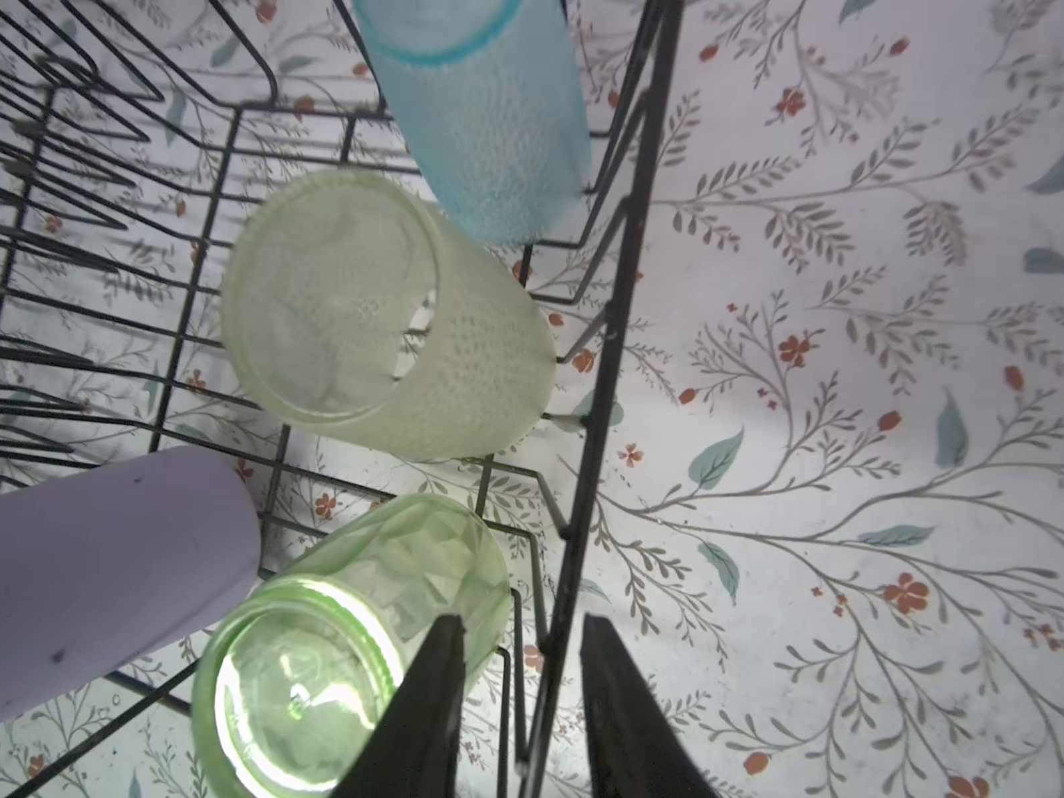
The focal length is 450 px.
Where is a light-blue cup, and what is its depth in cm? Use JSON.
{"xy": [483, 117], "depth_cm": 13.7}
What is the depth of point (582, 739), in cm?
21.0
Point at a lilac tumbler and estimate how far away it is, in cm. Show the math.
Position in the image: (63, 559)
Opposite edges: (29, 487), (85, 682)
Apparent size = sqrt((85 - 29)**2 + (682 - 487)**2) = 203 px
Real size ~ 7.0 cm
Distance = focal length * real size / apparent size = 450 * 7.0 / 203 = 15.5 cm
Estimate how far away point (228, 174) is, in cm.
28.1
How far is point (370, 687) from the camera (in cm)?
11.7
